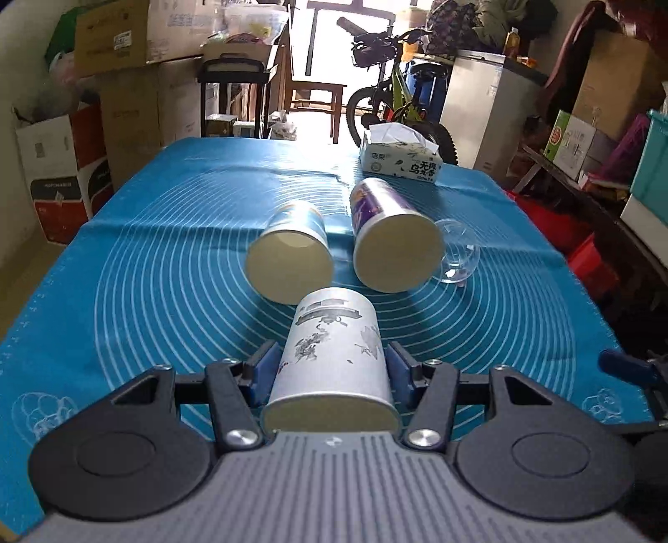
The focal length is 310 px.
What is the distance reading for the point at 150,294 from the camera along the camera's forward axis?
24.1 cm

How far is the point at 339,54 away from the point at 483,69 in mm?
1759

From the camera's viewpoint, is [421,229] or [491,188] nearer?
[421,229]

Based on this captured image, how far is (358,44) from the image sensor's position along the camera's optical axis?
1.162 metres

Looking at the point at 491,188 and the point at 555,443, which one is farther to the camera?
the point at 491,188

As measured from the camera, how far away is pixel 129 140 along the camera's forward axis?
70.1cm

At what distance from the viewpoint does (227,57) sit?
2.131 ft

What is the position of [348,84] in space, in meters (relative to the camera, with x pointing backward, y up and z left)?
(-1.611, 1.122, -0.080)

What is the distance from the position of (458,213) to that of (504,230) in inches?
3.08

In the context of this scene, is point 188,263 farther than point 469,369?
Yes

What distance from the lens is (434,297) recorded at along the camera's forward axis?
292 millimetres

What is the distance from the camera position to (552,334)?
26.9 centimetres

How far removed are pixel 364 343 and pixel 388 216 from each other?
0.142m

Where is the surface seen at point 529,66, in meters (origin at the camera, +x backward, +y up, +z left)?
(-1.037, 1.002, -0.944)

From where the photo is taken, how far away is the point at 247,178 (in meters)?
0.428

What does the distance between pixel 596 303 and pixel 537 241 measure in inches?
23.15

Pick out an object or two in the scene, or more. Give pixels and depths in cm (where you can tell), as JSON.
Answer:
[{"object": "clear glass", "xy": [457, 255]}, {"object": "purple-printed paper cup", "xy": [393, 238], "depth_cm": 25.4}, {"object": "blue mat", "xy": [167, 272], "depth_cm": 26.5}, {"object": "blue-banded paper cup", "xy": [290, 251], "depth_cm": 21.0}, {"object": "tissue box", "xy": [401, 157], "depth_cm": 47.8}]

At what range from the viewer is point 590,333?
276 millimetres
